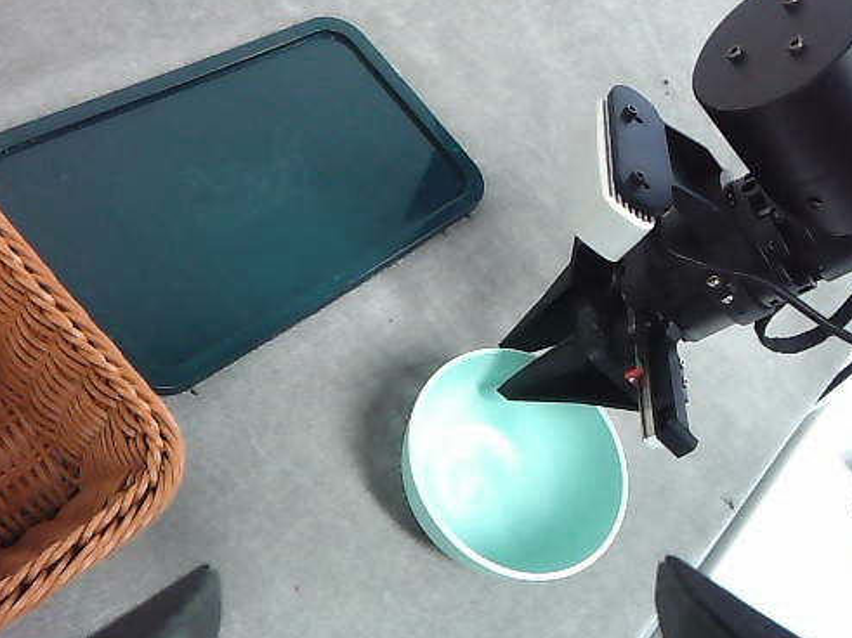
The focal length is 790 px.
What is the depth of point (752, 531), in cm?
49.5
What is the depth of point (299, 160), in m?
0.475
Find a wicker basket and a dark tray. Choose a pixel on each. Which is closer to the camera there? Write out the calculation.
Wicker basket: at (56, 444), depth ~ 34.9 cm
Dark tray: at (207, 201), depth ~ 44.0 cm
Comparison: 34.9 < 44.0
Answer: wicker basket
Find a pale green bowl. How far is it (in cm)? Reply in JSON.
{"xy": [516, 484], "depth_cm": 44.5}
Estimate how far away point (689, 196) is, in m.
0.313
